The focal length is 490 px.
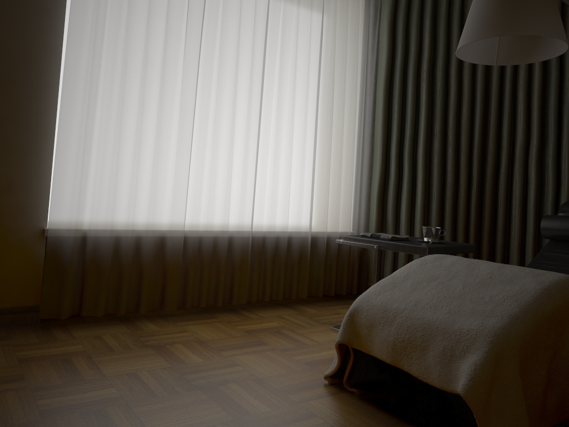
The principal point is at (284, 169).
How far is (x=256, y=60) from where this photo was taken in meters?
3.08

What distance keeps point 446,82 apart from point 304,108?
111 centimetres

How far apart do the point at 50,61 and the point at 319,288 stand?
2.15 meters

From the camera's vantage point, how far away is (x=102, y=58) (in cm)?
258

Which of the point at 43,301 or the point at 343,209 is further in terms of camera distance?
the point at 343,209

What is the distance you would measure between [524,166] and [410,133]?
0.81 m

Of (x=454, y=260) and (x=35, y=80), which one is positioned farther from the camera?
(x=35, y=80)

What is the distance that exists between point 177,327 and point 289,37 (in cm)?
192

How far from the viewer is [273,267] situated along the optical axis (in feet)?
10.3

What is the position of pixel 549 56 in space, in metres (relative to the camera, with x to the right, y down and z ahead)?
(1.20, -0.51, 2.22)

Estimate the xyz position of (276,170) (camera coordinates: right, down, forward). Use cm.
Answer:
(-5, 1, 315)

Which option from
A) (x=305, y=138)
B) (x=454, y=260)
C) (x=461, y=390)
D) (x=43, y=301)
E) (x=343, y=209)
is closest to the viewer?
(x=461, y=390)

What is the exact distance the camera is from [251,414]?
63.3 inches

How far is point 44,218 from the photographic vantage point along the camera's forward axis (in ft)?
8.09

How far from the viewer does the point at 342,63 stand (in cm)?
351

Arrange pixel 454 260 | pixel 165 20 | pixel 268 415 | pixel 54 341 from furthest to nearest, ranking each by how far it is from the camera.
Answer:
pixel 165 20
pixel 54 341
pixel 454 260
pixel 268 415

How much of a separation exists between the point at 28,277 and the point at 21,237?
0.20 m

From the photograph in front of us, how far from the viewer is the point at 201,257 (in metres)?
2.87

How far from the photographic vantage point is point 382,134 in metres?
3.56

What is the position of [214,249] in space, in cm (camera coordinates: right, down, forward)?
(-42, 48, 293)

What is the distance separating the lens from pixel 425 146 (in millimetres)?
3487

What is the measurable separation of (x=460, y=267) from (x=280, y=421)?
86 cm

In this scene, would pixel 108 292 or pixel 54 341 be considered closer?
pixel 54 341
